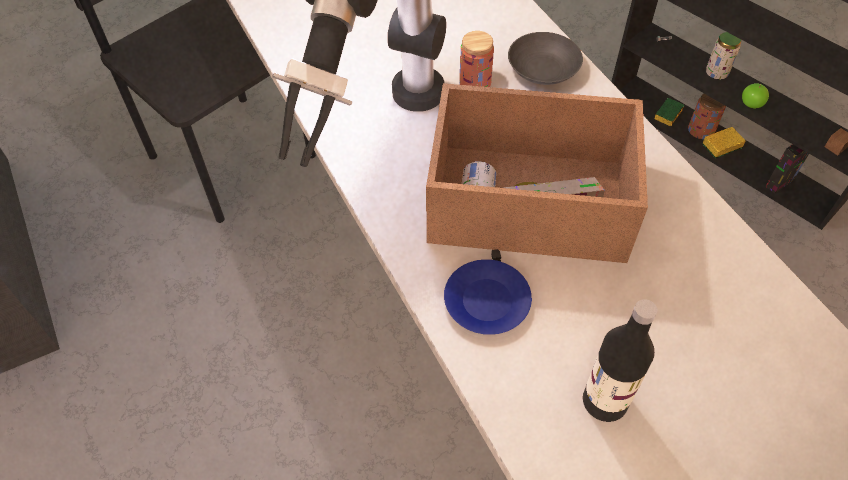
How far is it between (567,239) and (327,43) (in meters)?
0.561

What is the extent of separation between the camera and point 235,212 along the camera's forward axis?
2473 mm

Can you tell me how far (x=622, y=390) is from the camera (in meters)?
1.169

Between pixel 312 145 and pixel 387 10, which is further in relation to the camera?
pixel 387 10

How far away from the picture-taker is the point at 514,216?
1.379m

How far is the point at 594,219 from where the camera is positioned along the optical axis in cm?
135.7

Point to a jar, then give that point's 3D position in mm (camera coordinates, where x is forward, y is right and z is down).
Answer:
(476, 59), at (1630, 111, -381)

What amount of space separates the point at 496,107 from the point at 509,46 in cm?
36.1

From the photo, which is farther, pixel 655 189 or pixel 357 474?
pixel 357 474

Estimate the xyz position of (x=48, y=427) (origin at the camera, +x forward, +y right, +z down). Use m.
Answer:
(2.058, -1.001, 0.500)

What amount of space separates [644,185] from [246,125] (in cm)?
171.4

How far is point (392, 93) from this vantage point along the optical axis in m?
1.699

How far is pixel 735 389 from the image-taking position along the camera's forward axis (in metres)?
1.300

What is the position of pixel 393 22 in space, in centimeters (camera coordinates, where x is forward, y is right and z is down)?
(154.4, -6.1, -43.5)

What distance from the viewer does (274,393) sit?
210.9 cm

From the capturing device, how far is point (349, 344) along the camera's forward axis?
2194 mm

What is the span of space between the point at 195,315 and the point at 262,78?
0.713m

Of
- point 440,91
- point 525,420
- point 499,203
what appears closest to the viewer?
point 525,420

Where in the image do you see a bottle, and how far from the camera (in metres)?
(621, 365), 1.116 metres
